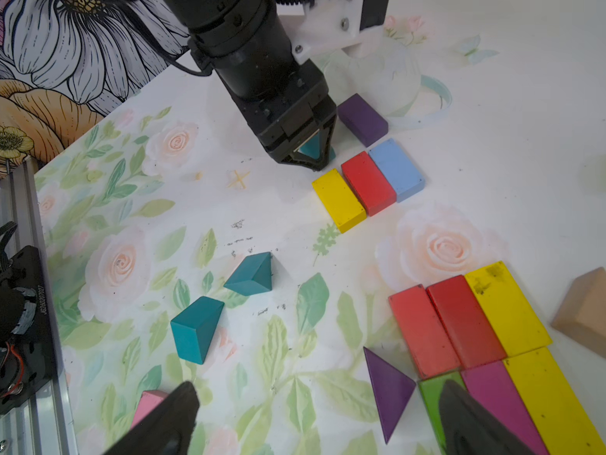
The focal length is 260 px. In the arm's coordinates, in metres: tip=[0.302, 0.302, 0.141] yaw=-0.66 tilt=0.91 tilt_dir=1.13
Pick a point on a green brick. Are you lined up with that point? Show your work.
Green brick: pixel (431, 390)
Where the gripper would land if lowered vertically: (360, 379)
Error right in the image ≈ 0.051 m
Error up in the image ≈ -0.005 m
Image right, in the arm's axes = (cos(yaw), sin(yaw)) = (cos(-0.66), sin(-0.66)) = (0.790, -0.613)
Image up, in the arm's axes = (-sin(yaw), cos(yaw)) = (0.613, 0.790)
Move = error right × image right + error up × image up = 0.051 × (0.790, -0.613) + (-0.005) × (0.613, 0.790) = (0.037, -0.035) m
Goal = tip + move = (0.302, 0.302) + (0.037, -0.035) = (0.339, 0.267) m
Distance to move = √(0.037² + (-0.035)²) = 0.051 m
Lined up (within 0.02 m)? 0.051 ≥ 0.02, so no
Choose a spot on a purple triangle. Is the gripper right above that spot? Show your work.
Purple triangle: pixel (389, 392)
Where the gripper would land if lowered vertically: (360, 379)
Error right in the image ≈ 0.022 m
Error up in the image ≈ -0.006 m
Image right, in the arm's axes = (cos(yaw), sin(yaw)) = (cos(-0.66), sin(-0.66)) = (0.790, -0.613)
Image up, in the arm's axes = (-sin(yaw), cos(yaw)) = (0.613, 0.790)
Move = error right × image right + error up × image up = 0.022 × (0.790, -0.613) + (-0.006) × (0.613, 0.790) = (0.014, -0.018) m
Goal = tip + move = (0.302, 0.302) + (0.014, -0.018) = (0.316, 0.284) m
Distance to move = √(0.014² + (-0.018)²) = 0.023 m
Lined up (within 0.02 m)? 0.023 ≥ 0.02, so no
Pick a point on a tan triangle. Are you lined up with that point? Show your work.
Tan triangle: pixel (603, 322)
Where the gripper would land if lowered vertically: (360, 379)
Error right in the image ≈ 0.156 m
Error up in the image ≈ 0.034 m
Image right, in the arm's axes = (cos(yaw), sin(yaw)) = (cos(-0.66), sin(-0.66)) = (0.790, -0.613)
Image up, in the arm's axes = (-sin(yaw), cos(yaw)) = (0.613, 0.790)
Move = error right × image right + error up × image up = 0.156 × (0.790, -0.613) + 0.034 × (0.613, 0.790) = (0.144, -0.069) m
Goal = tip + move = (0.302, 0.302) + (0.144, -0.069) = (0.446, 0.233) m
Distance to move = √(0.144² + (-0.069)²) = 0.160 m
Lined up (within 0.02 m)? 0.160 ≥ 0.02, so no
